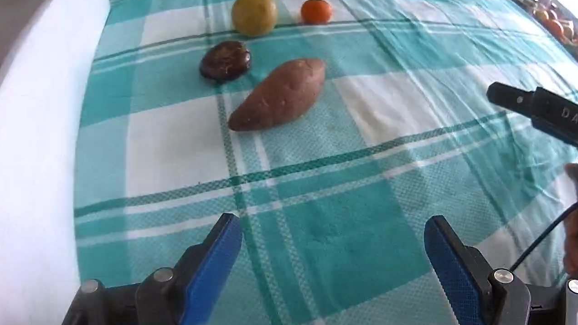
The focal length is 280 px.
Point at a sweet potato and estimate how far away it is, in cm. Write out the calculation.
Location: (280, 100)
Opposite edges: (263, 80), (298, 118)
Span in pixels = √((298 − 263)² + (118 − 80)²) = 52 px
Actual span ≈ 3.6 cm
Depth = focal length × actual span ÷ span in pixels = 280 × 3.6 ÷ 52 = 19.4 cm
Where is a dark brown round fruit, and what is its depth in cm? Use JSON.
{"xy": [224, 60], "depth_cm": 20.8}
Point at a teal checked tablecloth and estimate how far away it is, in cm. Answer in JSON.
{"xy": [380, 124], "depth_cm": 22.4}
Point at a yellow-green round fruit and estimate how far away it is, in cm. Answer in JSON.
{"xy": [254, 12], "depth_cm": 24.1}
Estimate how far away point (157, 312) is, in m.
0.052
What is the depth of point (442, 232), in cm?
9.8
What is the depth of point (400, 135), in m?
0.220
